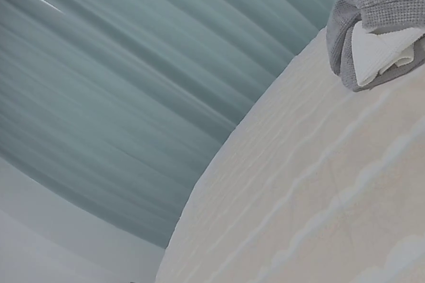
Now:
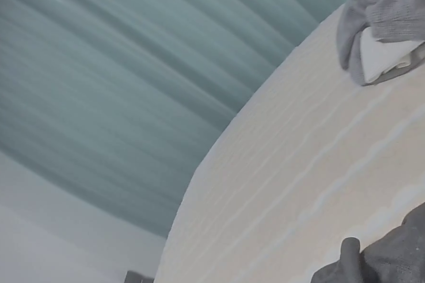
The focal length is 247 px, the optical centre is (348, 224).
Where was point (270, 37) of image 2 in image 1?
[270, 47]
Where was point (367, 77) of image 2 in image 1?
[360, 80]
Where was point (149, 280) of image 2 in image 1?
out of view
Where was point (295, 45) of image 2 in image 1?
[295, 54]
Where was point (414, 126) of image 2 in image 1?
[420, 142]
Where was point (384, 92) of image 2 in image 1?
[381, 98]
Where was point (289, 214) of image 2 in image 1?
[262, 254]
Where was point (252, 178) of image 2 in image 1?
[235, 200]
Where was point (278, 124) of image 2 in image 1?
[267, 138]
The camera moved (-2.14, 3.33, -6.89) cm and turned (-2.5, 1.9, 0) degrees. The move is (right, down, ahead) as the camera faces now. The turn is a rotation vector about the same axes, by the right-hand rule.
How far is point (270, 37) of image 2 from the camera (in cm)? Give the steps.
Same point in image 1: (270, 47)
Lens distortion: too large to triangulate
Depth ≈ 116.4 cm
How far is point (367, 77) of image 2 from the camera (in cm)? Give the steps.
Same point in image 1: (360, 80)
Lens distortion: too large to triangulate
Depth ≈ 29.7 cm
